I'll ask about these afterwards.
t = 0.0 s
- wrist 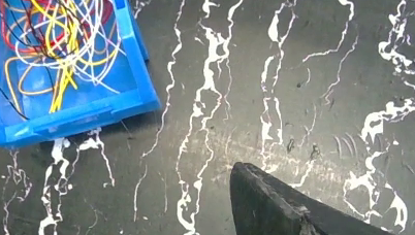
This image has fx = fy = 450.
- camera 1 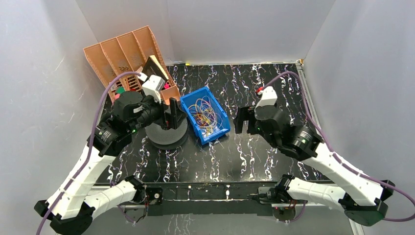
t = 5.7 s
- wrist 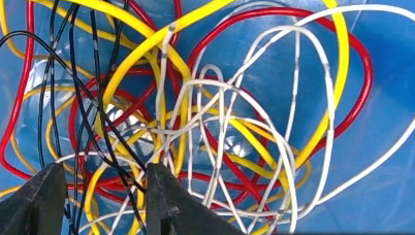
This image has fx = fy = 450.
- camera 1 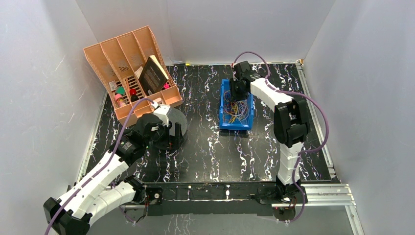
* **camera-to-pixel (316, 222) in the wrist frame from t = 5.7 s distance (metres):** 0.158
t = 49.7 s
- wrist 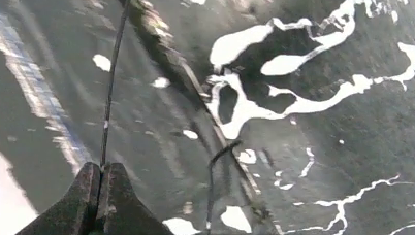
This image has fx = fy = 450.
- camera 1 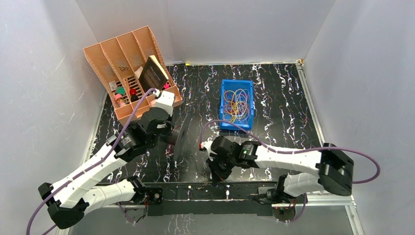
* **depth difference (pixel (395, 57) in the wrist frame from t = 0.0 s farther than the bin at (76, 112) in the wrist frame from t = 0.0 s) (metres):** 0.062
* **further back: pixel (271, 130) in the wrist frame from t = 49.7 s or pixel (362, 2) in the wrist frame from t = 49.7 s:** pixel (271, 130) in the wrist frame from t = 49.7 s
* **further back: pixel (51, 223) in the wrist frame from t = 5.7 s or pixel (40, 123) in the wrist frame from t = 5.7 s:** pixel (40, 123) in the wrist frame from t = 5.7 s
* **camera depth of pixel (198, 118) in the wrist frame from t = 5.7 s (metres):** 0.173
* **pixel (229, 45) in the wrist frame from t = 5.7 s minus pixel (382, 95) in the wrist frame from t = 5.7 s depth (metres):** 0.041
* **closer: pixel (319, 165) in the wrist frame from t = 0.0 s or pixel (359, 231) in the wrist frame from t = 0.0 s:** pixel (359, 231) in the wrist frame from t = 0.0 s
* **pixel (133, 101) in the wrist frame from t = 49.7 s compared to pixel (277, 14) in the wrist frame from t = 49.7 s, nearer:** pixel (277, 14) in the wrist frame from t = 49.7 s
